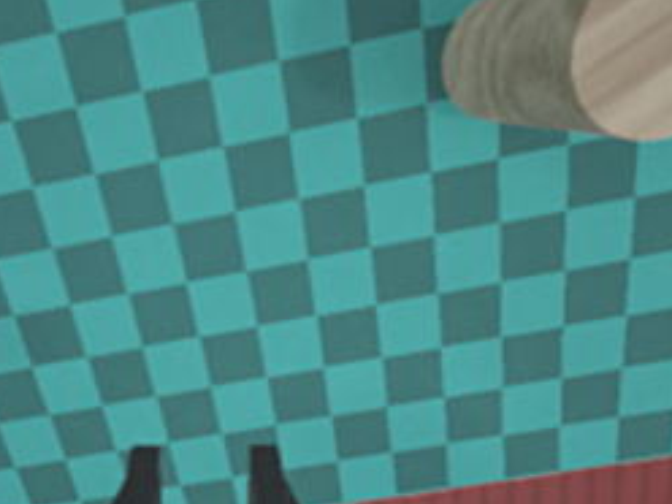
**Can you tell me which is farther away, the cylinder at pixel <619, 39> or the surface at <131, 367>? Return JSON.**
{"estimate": "surface at <131, 367>"}

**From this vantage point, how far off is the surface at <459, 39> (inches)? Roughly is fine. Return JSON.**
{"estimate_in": 7}

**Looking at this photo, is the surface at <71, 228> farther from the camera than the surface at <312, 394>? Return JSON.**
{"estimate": false}

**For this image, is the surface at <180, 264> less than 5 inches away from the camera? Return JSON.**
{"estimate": false}

